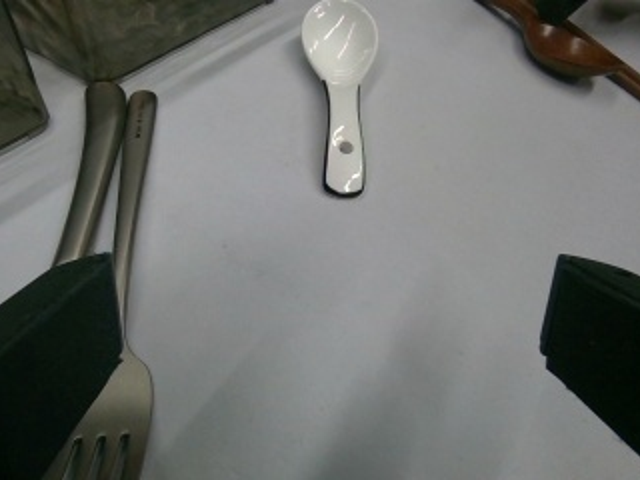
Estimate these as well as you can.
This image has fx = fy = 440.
Q: depth of pixel [515, 207]
[cm] Answer in JSON.
A: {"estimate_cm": 19.6}
Q: depth of pixel [495, 67]
[cm] Answer in JSON.
A: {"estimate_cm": 27.3}
Q: depth of pixel [173, 303]
[cm] Answer in JSON.
A: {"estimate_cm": 14.1}
Q: depth of pixel [301, 47]
[cm] Answer in JSON.
A: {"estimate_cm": 25.4}
Q: depth of pixel [147, 275]
[cm] Answer in JSON.
A: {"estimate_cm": 14.6}
